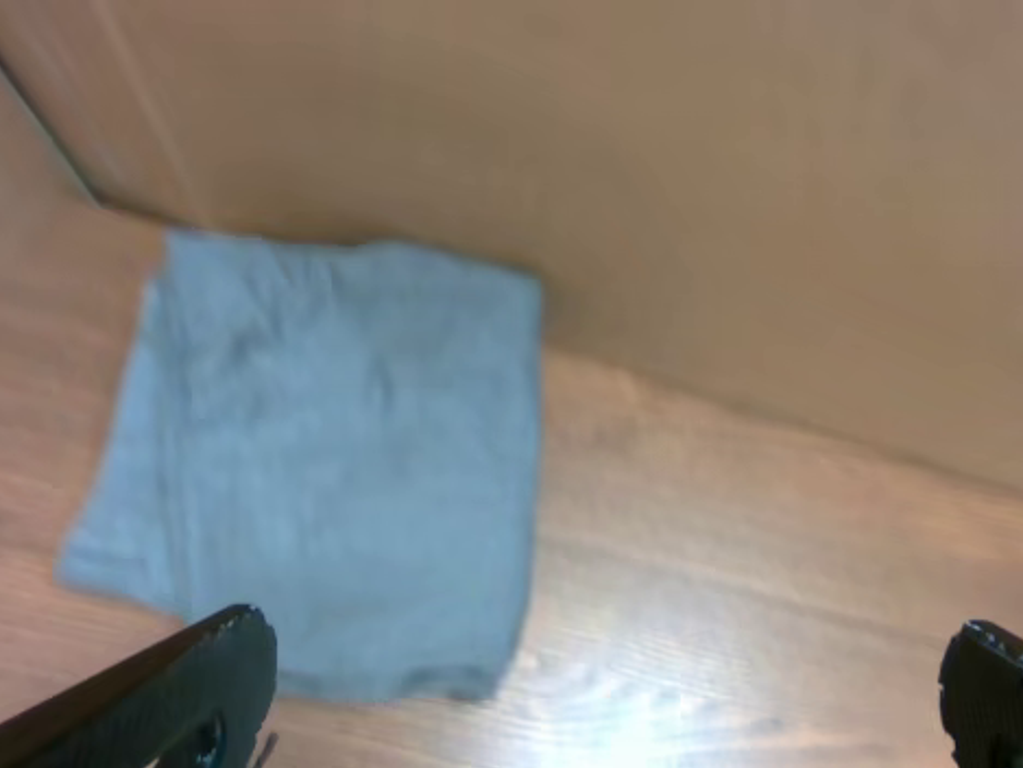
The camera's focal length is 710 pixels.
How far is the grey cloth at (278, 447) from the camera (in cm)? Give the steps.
Real size ≈ 28.0 cm
Opposite edges: (118, 402), (531, 520)
Size in pixels = √((531 − 118)² + (520 − 402)²) = 430 px
Distance from the camera = focal length × real size ÷ size in pixels = 710 × 28.0 ÷ 430 = 46.2 cm
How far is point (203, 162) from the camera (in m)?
0.507
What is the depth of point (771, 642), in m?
0.550
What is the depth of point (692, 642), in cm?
53.5
